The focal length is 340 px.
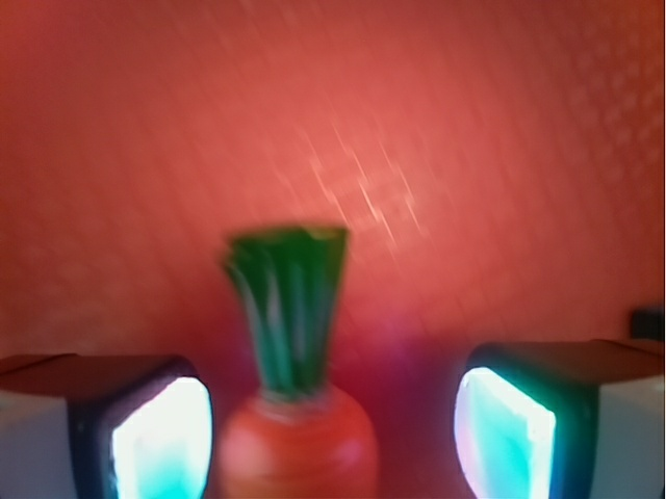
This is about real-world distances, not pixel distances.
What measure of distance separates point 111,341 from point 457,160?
0.358 feet

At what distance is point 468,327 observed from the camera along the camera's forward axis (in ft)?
0.315

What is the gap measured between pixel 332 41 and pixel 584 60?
0.079 meters

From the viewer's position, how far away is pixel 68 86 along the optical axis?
0.090m

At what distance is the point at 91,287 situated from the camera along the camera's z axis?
0.092 meters

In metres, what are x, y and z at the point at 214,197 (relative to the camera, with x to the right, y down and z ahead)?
(-0.028, -0.016, 0.093)

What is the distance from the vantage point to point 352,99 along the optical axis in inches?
3.70

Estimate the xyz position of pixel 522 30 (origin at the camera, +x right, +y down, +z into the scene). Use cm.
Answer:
(6.2, -6.7, 9.5)

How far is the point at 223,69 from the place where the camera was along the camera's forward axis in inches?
3.64

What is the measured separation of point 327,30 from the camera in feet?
0.306

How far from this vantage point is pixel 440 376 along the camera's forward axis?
9.6cm

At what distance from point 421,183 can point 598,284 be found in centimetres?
6.3

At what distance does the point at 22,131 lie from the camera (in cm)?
9.0

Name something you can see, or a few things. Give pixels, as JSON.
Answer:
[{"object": "carrot", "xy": [297, 430]}]

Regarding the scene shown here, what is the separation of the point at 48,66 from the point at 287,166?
7.6 centimetres
